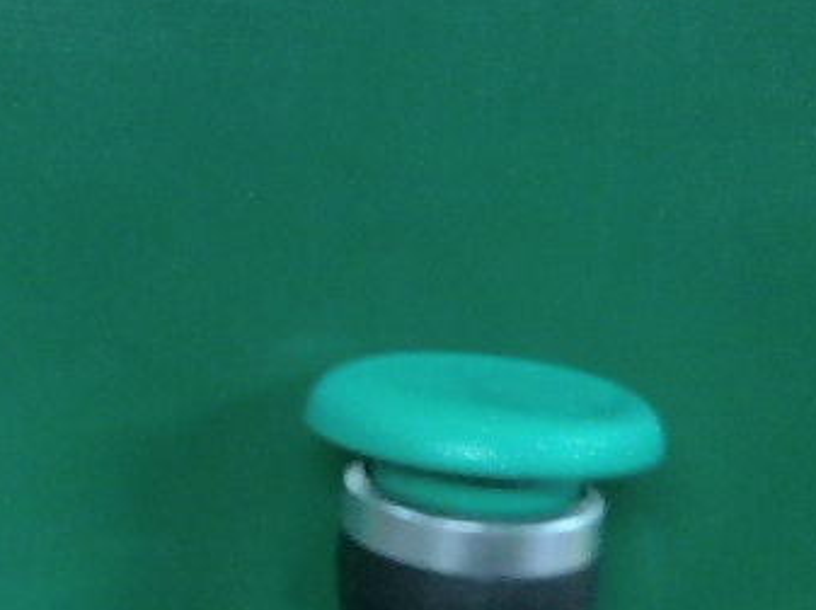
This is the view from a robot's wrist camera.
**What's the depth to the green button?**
11.8 cm.

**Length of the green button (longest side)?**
around 3.9 cm

